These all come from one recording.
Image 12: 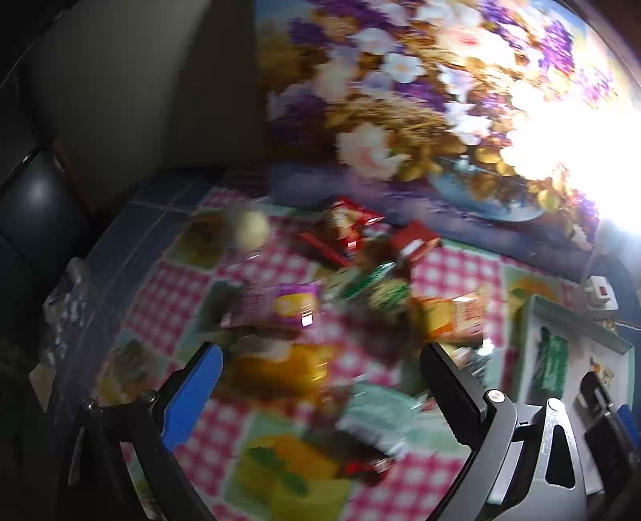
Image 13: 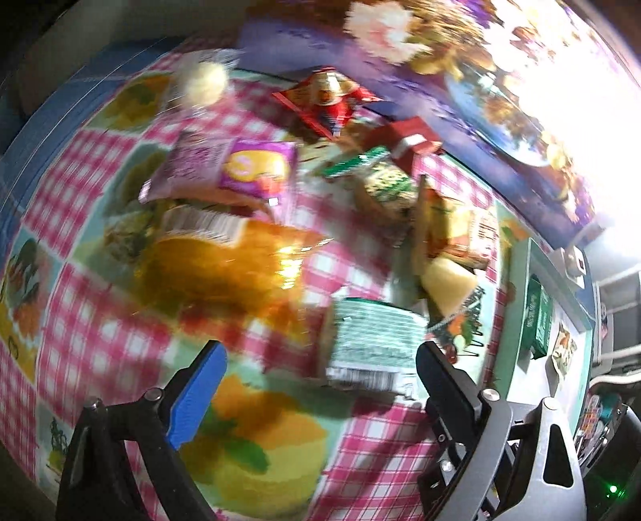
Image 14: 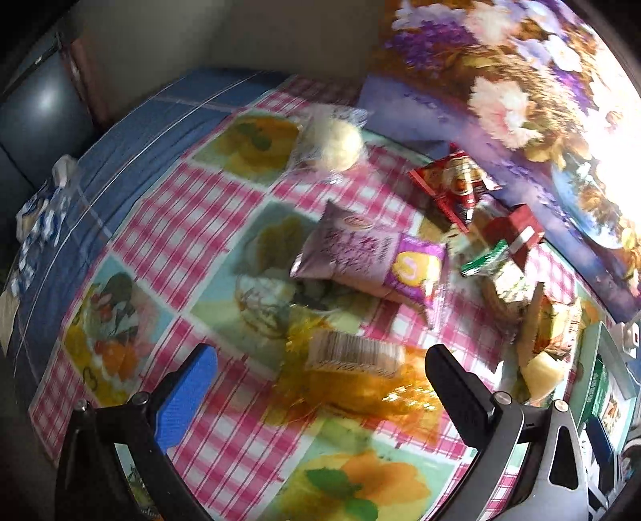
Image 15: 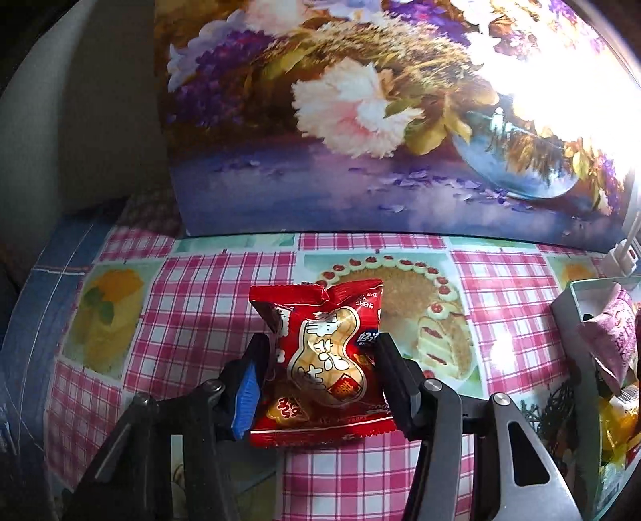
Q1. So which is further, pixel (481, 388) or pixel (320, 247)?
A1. pixel (320, 247)

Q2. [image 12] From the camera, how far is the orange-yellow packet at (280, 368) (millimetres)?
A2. approximately 199mm

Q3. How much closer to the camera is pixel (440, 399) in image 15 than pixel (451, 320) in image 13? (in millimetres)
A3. 114mm

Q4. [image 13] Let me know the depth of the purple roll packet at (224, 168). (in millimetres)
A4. approximately 133mm

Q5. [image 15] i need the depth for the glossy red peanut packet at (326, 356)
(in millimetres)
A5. approximately 93mm

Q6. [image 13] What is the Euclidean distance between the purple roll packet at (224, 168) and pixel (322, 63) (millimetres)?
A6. approximately 174mm

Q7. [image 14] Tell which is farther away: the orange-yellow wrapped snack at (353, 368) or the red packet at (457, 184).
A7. the red packet

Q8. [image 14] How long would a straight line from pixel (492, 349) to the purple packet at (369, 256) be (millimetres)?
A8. approximately 137mm

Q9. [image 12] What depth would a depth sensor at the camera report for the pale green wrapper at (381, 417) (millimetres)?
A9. approximately 179mm

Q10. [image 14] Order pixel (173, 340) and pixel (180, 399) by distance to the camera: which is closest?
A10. pixel (180, 399)

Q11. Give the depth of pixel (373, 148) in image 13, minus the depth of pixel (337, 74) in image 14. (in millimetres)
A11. -110mm

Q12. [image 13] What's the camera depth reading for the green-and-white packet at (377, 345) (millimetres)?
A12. approximately 137mm

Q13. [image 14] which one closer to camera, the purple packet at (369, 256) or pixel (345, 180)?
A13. the purple packet at (369, 256)

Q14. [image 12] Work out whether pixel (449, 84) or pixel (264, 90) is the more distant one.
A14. pixel (264, 90)

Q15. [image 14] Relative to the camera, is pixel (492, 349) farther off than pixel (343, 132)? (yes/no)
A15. no

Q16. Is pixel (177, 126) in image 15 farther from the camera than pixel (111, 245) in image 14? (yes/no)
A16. no

